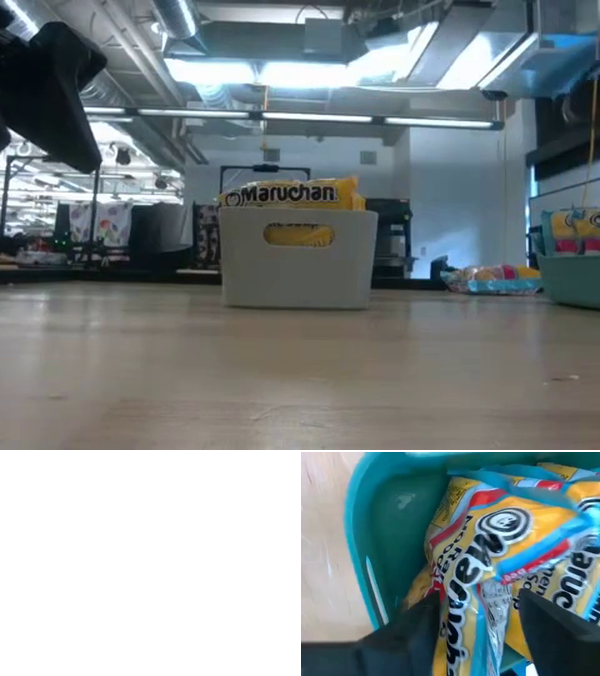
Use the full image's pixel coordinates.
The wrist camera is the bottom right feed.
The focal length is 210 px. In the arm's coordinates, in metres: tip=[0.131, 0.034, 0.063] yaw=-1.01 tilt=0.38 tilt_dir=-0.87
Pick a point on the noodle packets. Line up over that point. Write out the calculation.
Noodle packets: at (523, 547)
Going straight down, the gripper lands at: (436, 560)
Offset right in the image ≈ 0.010 m
Offset up in the image ≈ 0.031 m
Image right, in the arm's axes = (cos(yaw), sin(yaw)) = (cos(-1.01), sin(-1.01)) = (0.532, -0.847)
Image up, in the arm's axes = (-sin(yaw), cos(yaw)) = (0.847, 0.532)
Move = offset right · image right + offset up · image up = 0.010 · (0.532, -0.847) + 0.031 · (0.847, 0.532) = (0.032, 0.008) m
New position = tip + move = (0.131, 0.034) + (0.032, 0.008) = (0.163, 0.042) m
Distance to move = √(0.032² + 0.008²) = 0.033 m
Lined up to begin with (within 0.02 m)? 0.033 ≥ 0.02, so no
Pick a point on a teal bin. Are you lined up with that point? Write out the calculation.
Teal bin: at (378, 535)
Going straight down, the gripper lands at: (436, 560)
Offset right in the image ≈ -0.047 m
Offset up in the image ≈ 0.025 m
Image right, in the arm's axes = (cos(yaw), sin(yaw)) = (cos(-1.01), sin(-1.01)) = (0.532, -0.847)
Image up, in the arm's axes = (-sin(yaw), cos(yaw)) = (0.847, 0.532)
Move = offset right · image right + offset up · image up = -0.047 · (0.532, -0.847) + 0.025 · (0.847, 0.532) = (-0.004, 0.053) m
New position = tip + move = (0.131, 0.034) + (-0.004, 0.053) = (0.127, 0.087) m
Distance to move = √((-0.004)² + 0.053²) = 0.053 m
Lined up (within 0.02 m)? 0.053 ≥ 0.02, so no
